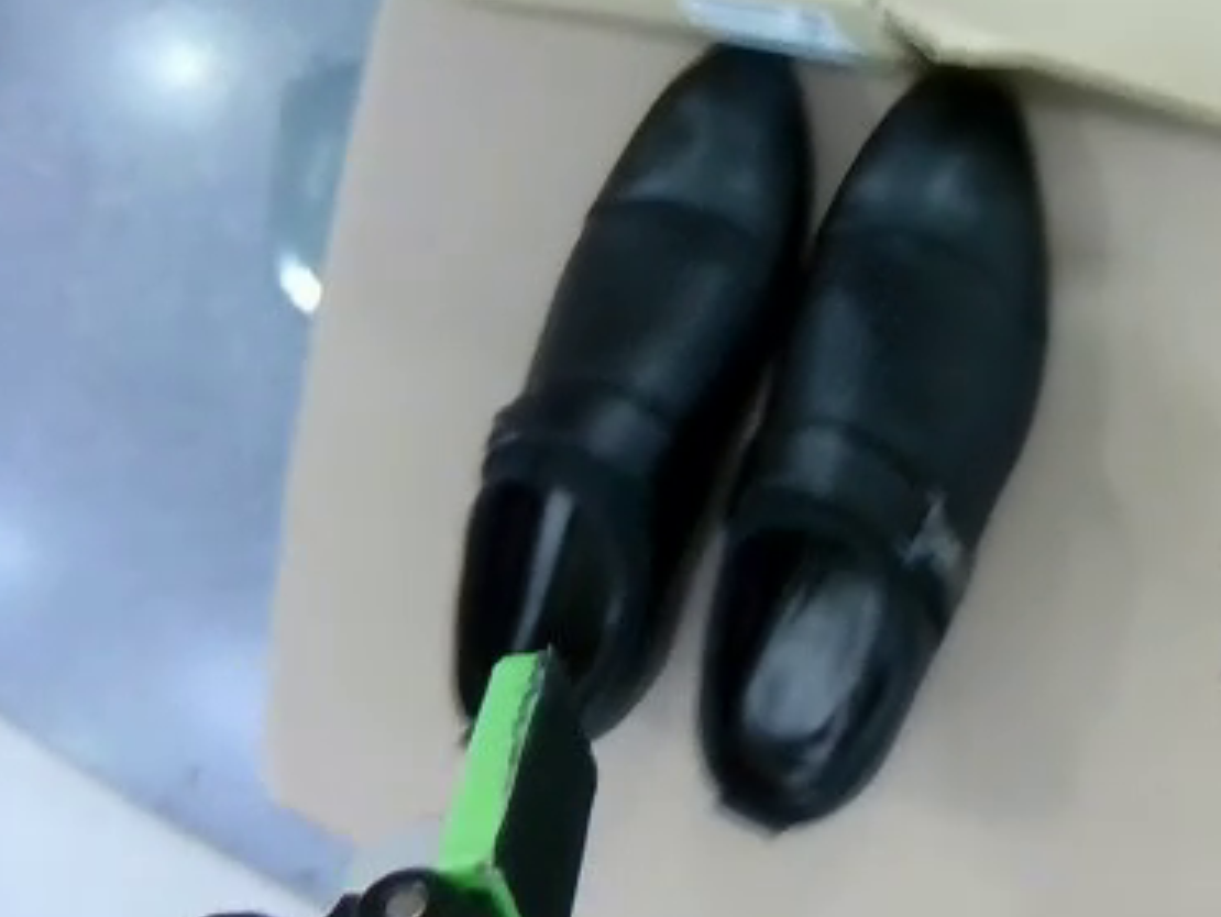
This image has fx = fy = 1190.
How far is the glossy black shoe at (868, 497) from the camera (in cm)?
40.7
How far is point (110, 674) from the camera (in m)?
1.73
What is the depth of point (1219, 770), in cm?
41.3
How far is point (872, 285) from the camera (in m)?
0.40
